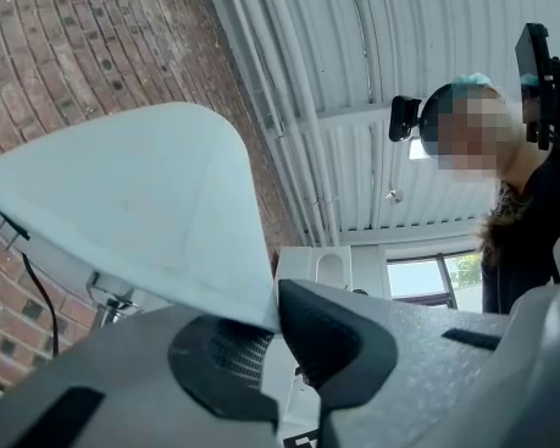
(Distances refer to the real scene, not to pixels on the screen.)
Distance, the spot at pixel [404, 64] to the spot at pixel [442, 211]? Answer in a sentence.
The distance from the spot at pixel [404, 64] to the spot at pixel [442, 211] is 2.09 meters.

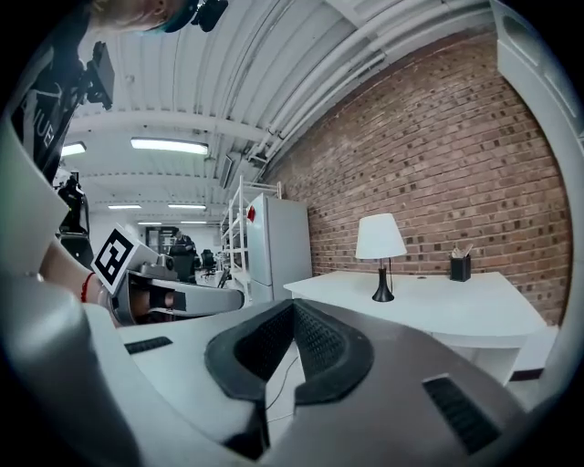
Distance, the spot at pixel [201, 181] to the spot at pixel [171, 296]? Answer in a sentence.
The distance from the spot at pixel [201, 181] to the spot at pixel [171, 296] is 4.15 meters.

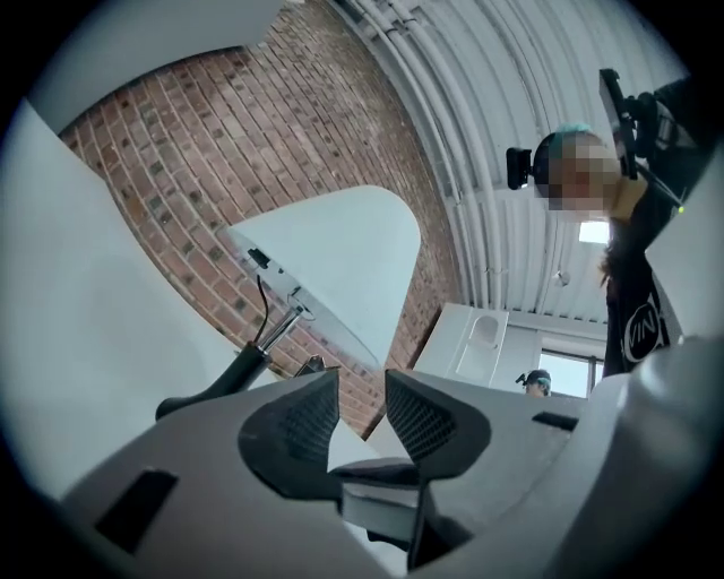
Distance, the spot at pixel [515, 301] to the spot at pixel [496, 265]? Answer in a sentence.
The distance from the spot at pixel [515, 301] to the spot at pixel [496, 265] is 1.09 meters.

